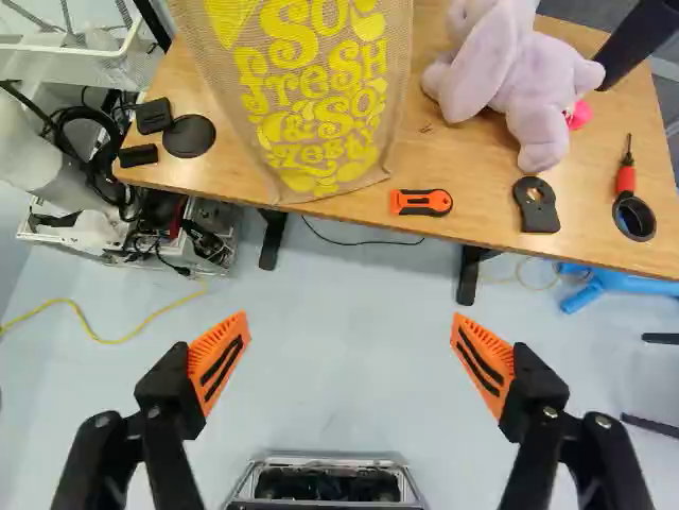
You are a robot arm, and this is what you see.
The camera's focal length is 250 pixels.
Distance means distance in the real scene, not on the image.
Operator: How far is the point at x=59, y=341 away from the point at x=521, y=89? Use a full sentence.
Robot: Going straight from the point at x=59, y=341 to the point at x=521, y=89 covers 1723 mm.
Operator: Which of the point at x=414, y=250 and the point at x=521, y=89 is the camera farther from? Use a full sentence.
Robot: Between the point at x=521, y=89 and the point at x=414, y=250, the one that lies farther from the camera is the point at x=414, y=250.
Operator: In terms of depth, which comes first from the camera: the point at x=561, y=215 or the point at x=366, y=426? Use a full sentence.
Robot: The point at x=561, y=215 and the point at x=366, y=426 differ in depth, and the closer of them is the point at x=561, y=215.
Operator: How long would a straight line from the point at x=543, y=322 to the point at x=366, y=426 be? Use a full sentence.
Robot: Measured point to point, the point at x=543, y=322 and the point at x=366, y=426 are 892 mm apart.
Operator: Tell me the distance from the camera to the point at x=59, y=341. Use a full sentence.
Robot: Looking through the camera, the point at x=59, y=341 is about 1027 mm away.
Operator: How far is the point at x=223, y=256 to the point at x=561, y=215? Use a full sentence.
Robot: A straight line from the point at x=223, y=256 to the point at x=561, y=215 would be 1064 mm long.
